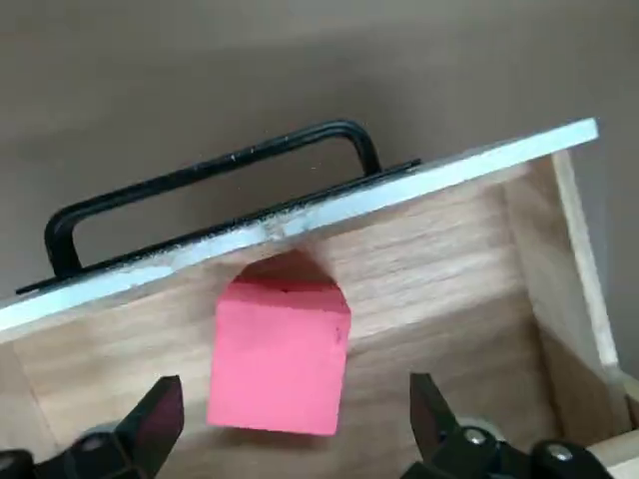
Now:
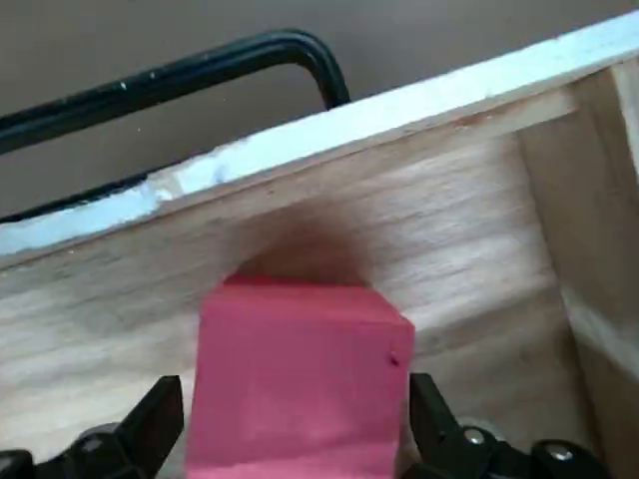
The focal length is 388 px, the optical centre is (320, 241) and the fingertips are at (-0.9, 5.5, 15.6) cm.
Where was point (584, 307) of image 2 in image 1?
[544, 305]
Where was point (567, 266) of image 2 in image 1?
[532, 277]
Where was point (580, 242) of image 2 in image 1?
[539, 259]
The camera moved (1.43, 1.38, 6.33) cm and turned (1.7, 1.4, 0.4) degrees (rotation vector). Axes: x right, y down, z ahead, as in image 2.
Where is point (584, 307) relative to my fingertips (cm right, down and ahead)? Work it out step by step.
In image 1: (544, 305)
Lens distortion: small
Corrected for the turn = (544, 305) rotated by (-1.7, -1.4, -0.4) degrees = (533, 314)
Shift in x = 533 - 584 = -51 px
Pixels from centre = 533 - 320 = 213 px
Depth = (focal length * move right - pixels from centre * move ahead) / shift = (388 * 1.43 - 213 * 6.33) / (-51) = (554.84 - 1348.29) / (-51) = -793.45 / (-51) = 15.6 cm
Right of the camera = (x - centre x) * depth / focal length = (584 - 320) * 15.6 / 388 = 10.6 cm
Down from the camera = (y - centre y) * depth / focal length = (307 - 241) * 15.6 / 388 = 2.7 cm
Offset = (right, down, depth) - fingertips = (10.6, 2.7, 15.6) - (-0.9, 5.5, 15.6) = (11.5, -2.8, 0.0) cm
Between the fingers? no
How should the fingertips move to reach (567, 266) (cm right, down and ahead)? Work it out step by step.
In image 1: (532, 277)
Lens distortion: small
Corrected for the turn = (532, 277) rotated by (-1.7, -1.4, -0.4) degrees = (521, 287)
Shift in x = 521 - 567 = -46 px
Pixels from centre = 521 - 320 = 201 px
Depth = (focal length * move right - pixels from centre * move ahead) / shift = (388 * 1.43 - 201 * 6.33) / (-46) = (554.84 - 1272.33) / (-46) = -717.49 / (-46) = 15.6 cm
Right of the camera = (x - centre x) * depth / focal length = (567 - 320) * 15.6 / 388 = 9.9 cm
Down from the camera = (y - centre y) * depth / focal length = (266 - 241) * 15.6 / 388 = 1.0 cm
Offset = (right, down, depth) - fingertips = (9.9, 1.0, 15.6) - (-0.9, 5.5, 15.6) = (10.8, -4.5, 0.0) cm
Between the fingers? no
